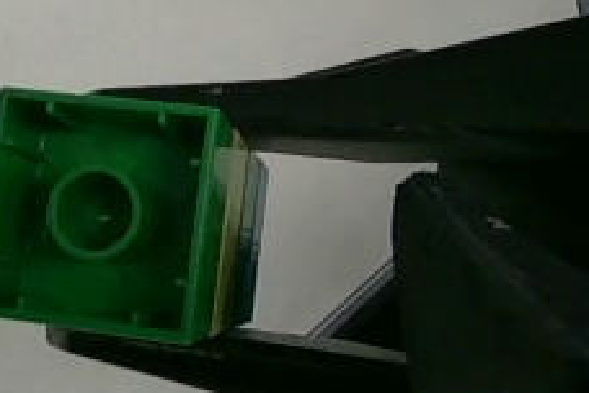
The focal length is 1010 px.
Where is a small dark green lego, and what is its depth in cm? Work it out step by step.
Location: (122, 202)
Endpoints: (106, 331), (134, 102)
Size in the image = √((134 − 106)² + (331 − 102)²) = 231 px
Real size ≈ 3.5 cm
Depth = focal length × real size ÷ size in the image = 1010 × 3.5 ÷ 231 = 15.3 cm
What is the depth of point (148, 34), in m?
0.457
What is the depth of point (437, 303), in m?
0.122
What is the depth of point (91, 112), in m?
0.155
